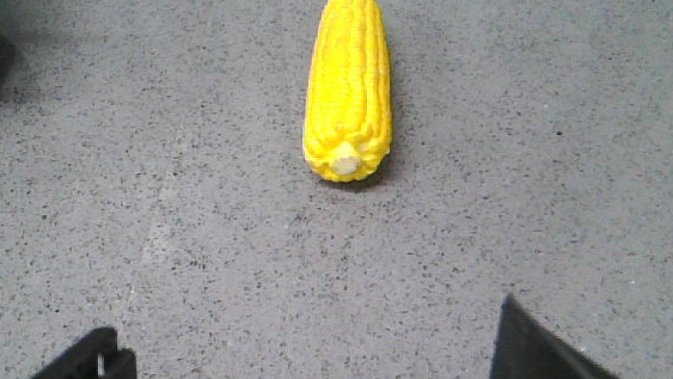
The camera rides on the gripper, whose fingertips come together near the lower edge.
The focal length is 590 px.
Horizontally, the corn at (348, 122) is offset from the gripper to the right.
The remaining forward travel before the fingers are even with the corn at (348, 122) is 20.6 centimeters.
